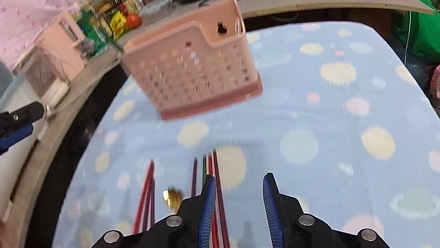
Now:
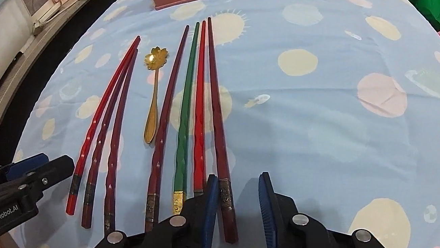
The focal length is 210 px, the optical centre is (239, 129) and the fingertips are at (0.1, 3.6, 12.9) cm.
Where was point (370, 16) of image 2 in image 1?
[366, 130]
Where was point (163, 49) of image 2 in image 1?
[178, 192]
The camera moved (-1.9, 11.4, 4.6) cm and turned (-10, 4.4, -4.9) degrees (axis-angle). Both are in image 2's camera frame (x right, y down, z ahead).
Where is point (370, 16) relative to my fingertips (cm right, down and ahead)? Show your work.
Same point in image 1: (366, 130)
Lens distortion: too large to triangulate
Estimated depth ≈ 19.6 cm
Right of the camera ≈ 16.4 cm
Down from the camera ≈ -14.2 cm
From the fingertips = (right, down, depth) - fingertips = (16.4, -14.2, 19.6) - (0.1, 3.6, 12.9) = (16.3, -17.8, 6.7) cm
Is that point where the fingertips would close? no
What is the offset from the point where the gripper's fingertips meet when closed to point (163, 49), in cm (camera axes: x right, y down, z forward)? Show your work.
Same point in image 1: (178, 192)
Lens distortion: too large to triangulate
Estimated depth ≈ 20.5 cm
Right of the camera ≈ -8.3 cm
Down from the camera ≈ -8.7 cm
From the fingertips = (right, down, depth) - fingertips = (-8.3, -8.7, 20.5) - (0.1, 3.6, 12.9) = (-8.4, -12.3, 7.6) cm
Is that point where the fingertips would close? no
